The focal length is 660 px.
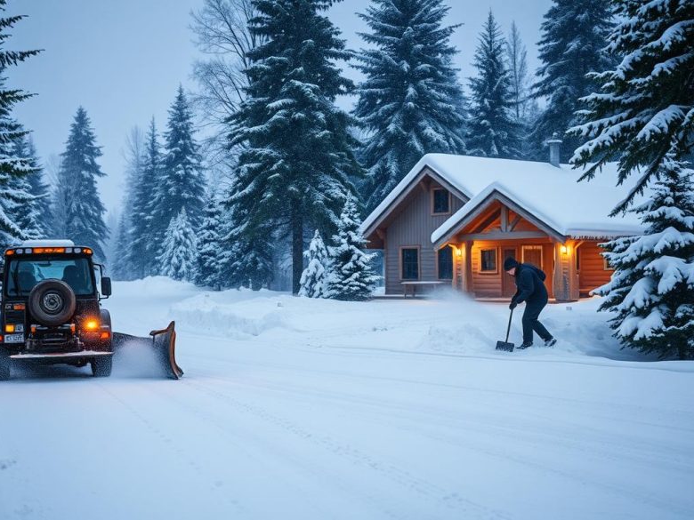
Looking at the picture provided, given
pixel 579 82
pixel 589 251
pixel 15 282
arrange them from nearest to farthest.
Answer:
pixel 15 282 → pixel 589 251 → pixel 579 82

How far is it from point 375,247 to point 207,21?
1735 centimetres

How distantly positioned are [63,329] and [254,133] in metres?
20.9

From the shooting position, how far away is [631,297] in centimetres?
1444

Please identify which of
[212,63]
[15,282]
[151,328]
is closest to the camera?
[15,282]

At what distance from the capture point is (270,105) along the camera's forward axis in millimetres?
29318

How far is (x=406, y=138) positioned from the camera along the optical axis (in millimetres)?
43733

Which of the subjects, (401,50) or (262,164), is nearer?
(262,164)

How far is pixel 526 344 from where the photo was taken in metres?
14.3

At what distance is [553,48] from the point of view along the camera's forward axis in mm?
48118

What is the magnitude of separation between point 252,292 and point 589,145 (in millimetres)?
22469

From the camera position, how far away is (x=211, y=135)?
42002mm

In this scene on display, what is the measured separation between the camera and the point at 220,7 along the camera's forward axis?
38.8m

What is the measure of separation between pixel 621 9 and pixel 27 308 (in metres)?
16.0

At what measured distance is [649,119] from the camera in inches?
634

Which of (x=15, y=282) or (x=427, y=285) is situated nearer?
(x=15, y=282)

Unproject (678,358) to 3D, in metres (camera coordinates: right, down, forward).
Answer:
(7.28, 2.17, 14.87)

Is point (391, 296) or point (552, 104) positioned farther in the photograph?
point (552, 104)

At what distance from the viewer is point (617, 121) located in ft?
54.9

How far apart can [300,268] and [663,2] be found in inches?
808

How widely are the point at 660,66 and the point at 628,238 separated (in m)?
3.89

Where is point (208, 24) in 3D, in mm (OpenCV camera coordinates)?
(-8376, -14273, 39240)

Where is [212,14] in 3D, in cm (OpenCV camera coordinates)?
(-814, -1482, 3913)
